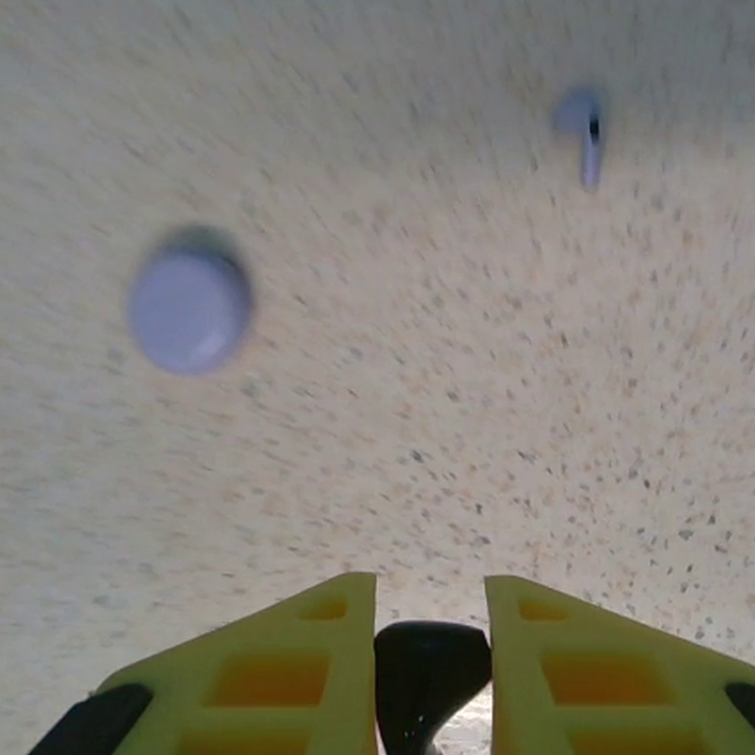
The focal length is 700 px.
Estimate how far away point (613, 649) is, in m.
0.07
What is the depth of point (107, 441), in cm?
29.4
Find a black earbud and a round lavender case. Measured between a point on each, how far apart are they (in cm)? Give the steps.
Black earbud: pixel (430, 675), depth ≈ 9.1 cm
Round lavender case: pixel (190, 306), depth ≈ 26.2 cm
Offset in the image plane ≈ 10.7 cm
Depth offset = 26.2 - 9.1 = 17.1 cm
Straight-line distance = sqrt(offset in the image plane^2 + depth offset^2) = sqrt(10.7^2 + 17.1^2) = 20.2 cm
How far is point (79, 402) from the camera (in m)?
0.30
